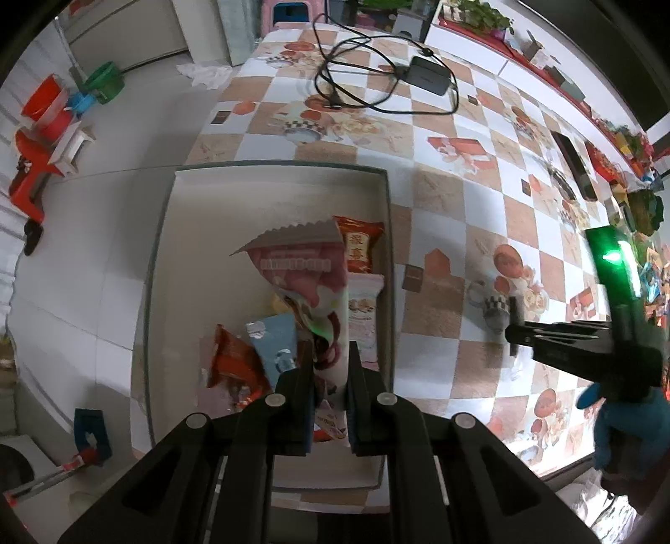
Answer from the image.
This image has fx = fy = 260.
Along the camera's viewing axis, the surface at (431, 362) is 22.6 centimetres out.
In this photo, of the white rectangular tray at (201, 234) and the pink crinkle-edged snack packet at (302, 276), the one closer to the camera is the pink crinkle-edged snack packet.
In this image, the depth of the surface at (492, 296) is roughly 24.2 centimetres.
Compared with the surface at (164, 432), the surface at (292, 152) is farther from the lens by 6.8 centimetres.
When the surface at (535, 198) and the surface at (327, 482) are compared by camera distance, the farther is the surface at (535, 198).
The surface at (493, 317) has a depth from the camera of 23.8 centimetres.
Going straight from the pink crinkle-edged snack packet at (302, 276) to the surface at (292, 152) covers 22.8 centimetres.
